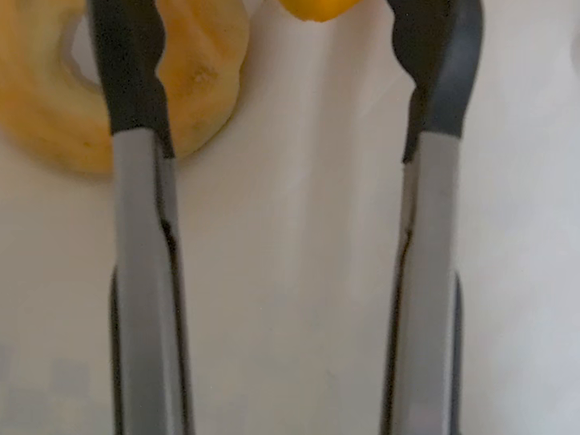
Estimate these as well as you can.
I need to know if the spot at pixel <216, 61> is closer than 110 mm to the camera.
No.
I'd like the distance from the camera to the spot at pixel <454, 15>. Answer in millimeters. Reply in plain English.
The spot at pixel <454, 15> sits about 89 mm away.
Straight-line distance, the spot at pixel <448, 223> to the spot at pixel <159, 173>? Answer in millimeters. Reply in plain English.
Roughly 46 mm in a straight line.
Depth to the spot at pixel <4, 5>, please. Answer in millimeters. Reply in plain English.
It's roughly 177 mm from the lens.
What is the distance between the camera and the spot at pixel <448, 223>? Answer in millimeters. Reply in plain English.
I'd say 84 mm.
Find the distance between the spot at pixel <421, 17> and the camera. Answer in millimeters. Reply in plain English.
Roughly 95 mm.
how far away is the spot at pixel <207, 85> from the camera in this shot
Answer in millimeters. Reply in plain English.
It's 204 mm away.
